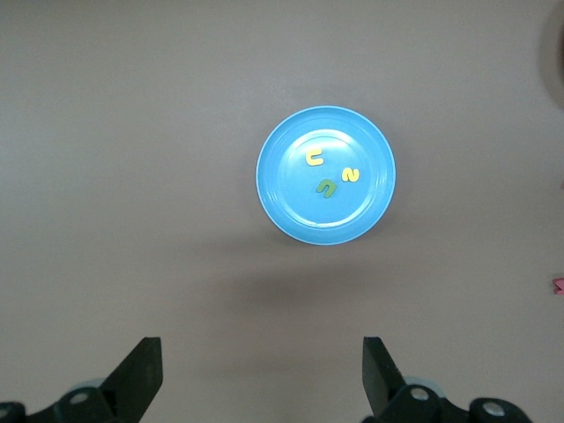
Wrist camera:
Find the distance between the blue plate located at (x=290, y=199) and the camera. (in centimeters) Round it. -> 51 cm
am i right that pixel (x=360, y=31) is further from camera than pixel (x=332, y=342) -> nope
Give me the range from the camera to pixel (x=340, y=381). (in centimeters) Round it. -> 56 cm
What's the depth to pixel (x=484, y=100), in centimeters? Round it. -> 49 cm
